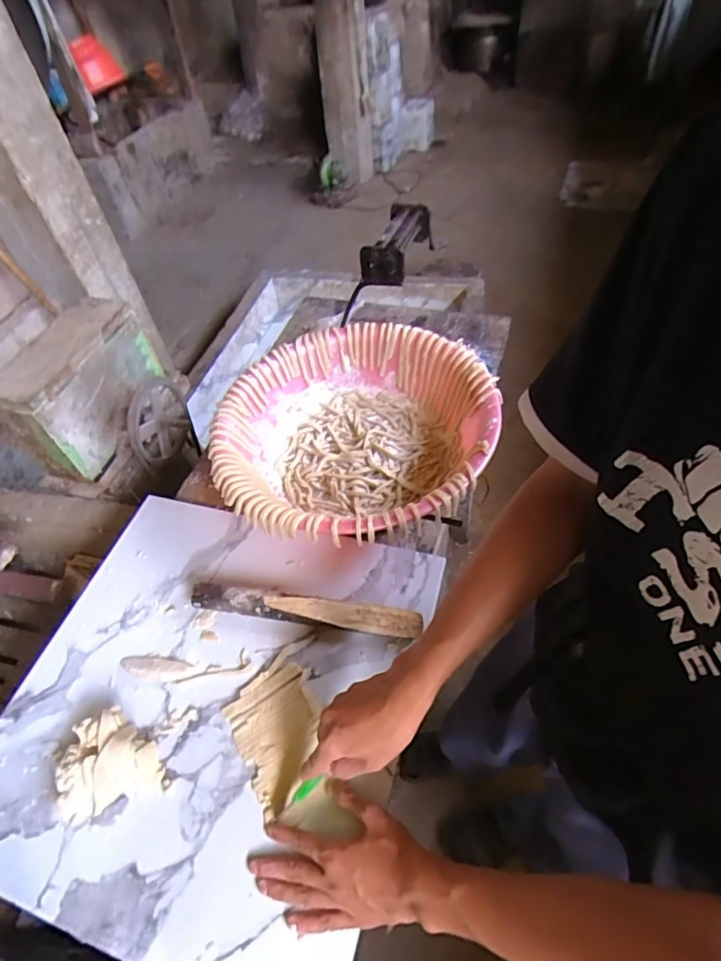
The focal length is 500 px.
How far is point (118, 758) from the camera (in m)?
0.55
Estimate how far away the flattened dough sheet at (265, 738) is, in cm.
57.7
